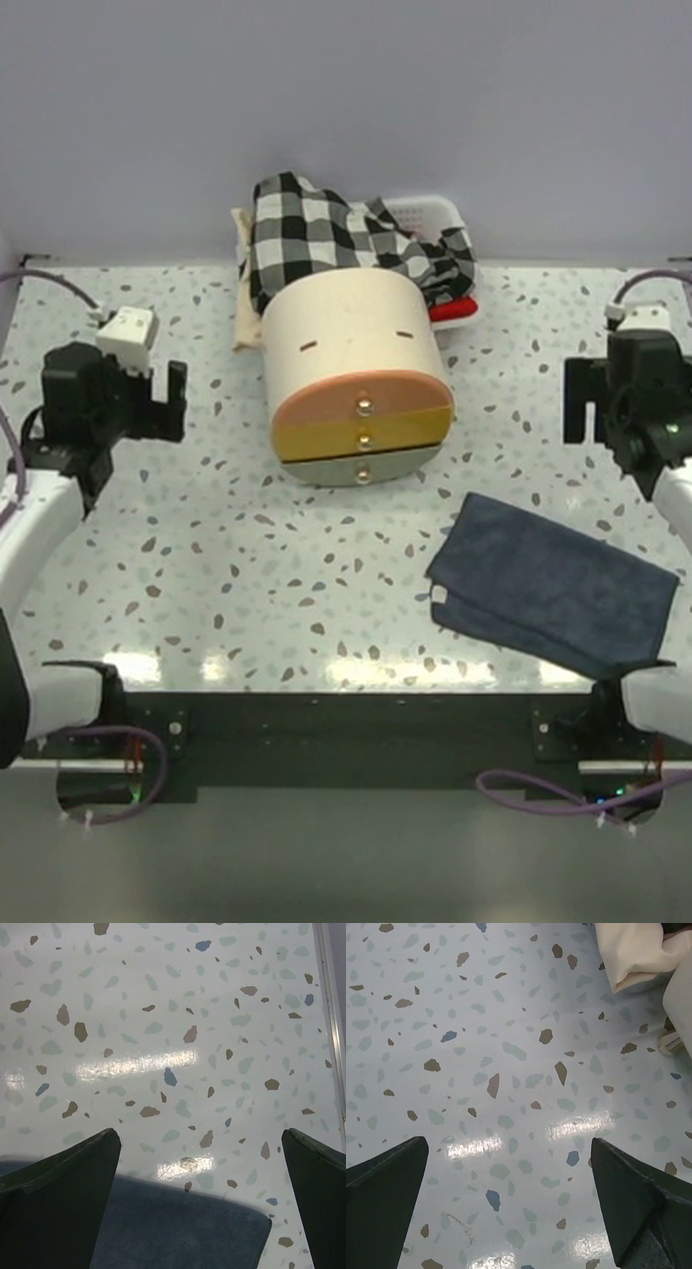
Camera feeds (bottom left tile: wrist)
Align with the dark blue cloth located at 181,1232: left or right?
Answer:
Pretty sure it's left.
